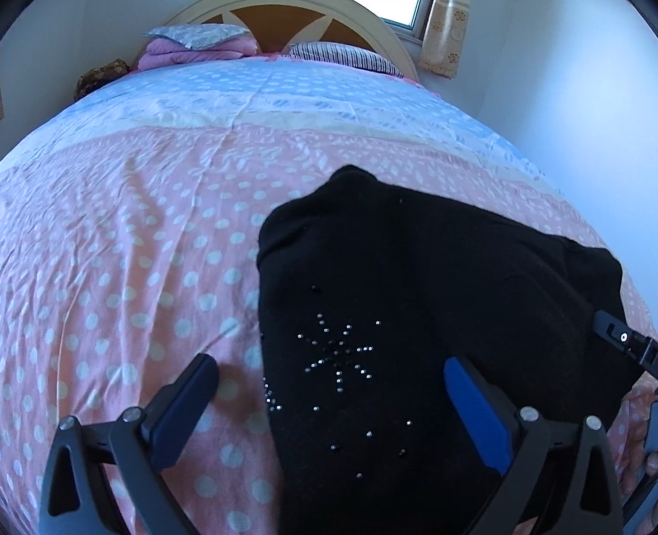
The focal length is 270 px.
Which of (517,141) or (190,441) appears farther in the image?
(517,141)

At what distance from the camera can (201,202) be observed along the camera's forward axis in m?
0.182

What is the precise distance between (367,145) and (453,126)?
43.2cm

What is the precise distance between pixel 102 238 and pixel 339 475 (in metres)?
0.205

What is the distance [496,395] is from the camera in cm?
7.1

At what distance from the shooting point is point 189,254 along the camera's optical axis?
14.6 centimetres

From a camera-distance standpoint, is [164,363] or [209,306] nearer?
[164,363]

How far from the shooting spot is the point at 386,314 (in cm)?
11.5

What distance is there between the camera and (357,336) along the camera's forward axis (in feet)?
0.348

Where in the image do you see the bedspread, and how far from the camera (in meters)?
(115, 251), 0.141 meters

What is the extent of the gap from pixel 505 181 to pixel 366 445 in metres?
0.495

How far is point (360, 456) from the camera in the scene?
0.076 m

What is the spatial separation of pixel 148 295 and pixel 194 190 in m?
0.105

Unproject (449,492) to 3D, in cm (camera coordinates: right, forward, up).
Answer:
(4.7, 6.9, -8.5)

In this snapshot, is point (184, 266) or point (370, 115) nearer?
point (184, 266)

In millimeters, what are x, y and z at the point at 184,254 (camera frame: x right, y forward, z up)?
(-85, 146, 8)

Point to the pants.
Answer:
[426,287]

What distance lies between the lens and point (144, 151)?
25.3cm

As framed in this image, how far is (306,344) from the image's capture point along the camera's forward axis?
10.2 centimetres
